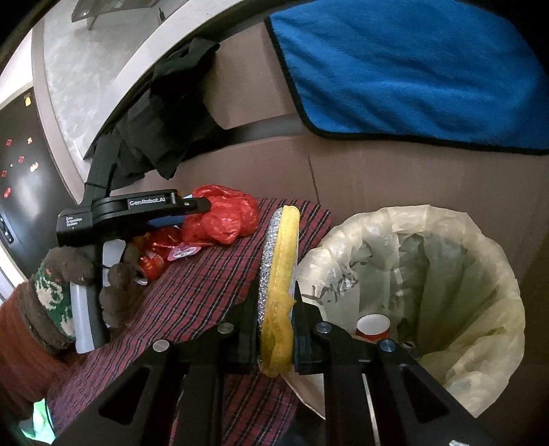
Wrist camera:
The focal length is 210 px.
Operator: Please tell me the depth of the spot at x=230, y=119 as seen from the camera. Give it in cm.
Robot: Maybe 26.0 cm.
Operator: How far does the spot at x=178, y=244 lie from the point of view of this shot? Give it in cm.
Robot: 27.2 cm or so.
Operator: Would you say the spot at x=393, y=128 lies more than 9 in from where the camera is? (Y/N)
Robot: N
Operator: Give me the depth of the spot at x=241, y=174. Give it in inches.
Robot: Depth: 12.7 in.
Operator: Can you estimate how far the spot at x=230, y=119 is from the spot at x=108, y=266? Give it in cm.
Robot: My estimate is 23.7 cm.
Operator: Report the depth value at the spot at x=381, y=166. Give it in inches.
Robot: About 8.4 in.
